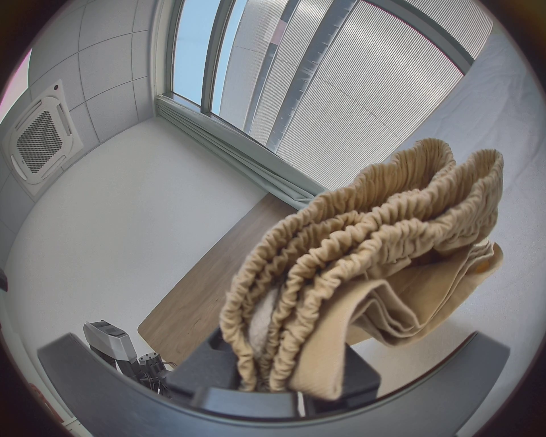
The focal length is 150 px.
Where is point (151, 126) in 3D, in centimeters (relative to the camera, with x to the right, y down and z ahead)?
(-161.3, -123.5, 142.2)

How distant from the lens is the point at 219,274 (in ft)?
2.889

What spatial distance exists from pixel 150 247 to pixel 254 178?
0.963 meters

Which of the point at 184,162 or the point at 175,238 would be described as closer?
the point at 175,238

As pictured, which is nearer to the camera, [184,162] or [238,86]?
[238,86]

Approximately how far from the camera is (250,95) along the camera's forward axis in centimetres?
96.2

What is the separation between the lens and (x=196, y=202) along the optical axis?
3.616 ft

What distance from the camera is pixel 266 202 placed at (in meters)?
1.271

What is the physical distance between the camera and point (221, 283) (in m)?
0.855

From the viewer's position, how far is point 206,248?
94.8 cm

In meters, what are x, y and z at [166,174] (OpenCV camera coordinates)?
(-0.964, -0.406, 1.138)

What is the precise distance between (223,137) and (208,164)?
313 millimetres

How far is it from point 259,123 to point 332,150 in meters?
0.620

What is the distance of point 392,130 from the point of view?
0.623 m

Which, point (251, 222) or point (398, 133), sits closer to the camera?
point (398, 133)

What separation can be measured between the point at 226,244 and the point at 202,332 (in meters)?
0.582

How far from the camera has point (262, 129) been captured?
3.608ft

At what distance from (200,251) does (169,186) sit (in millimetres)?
663

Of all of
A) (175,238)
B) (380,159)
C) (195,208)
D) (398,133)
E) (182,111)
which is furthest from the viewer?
(182,111)

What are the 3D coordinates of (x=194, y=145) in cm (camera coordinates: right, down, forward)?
(-86.9, -81.5, 141.6)

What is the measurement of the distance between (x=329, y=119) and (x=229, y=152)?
867 mm

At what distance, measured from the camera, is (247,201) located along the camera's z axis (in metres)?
1.232

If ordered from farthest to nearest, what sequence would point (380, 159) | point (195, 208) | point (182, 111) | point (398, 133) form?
point (182, 111), point (195, 208), point (380, 159), point (398, 133)
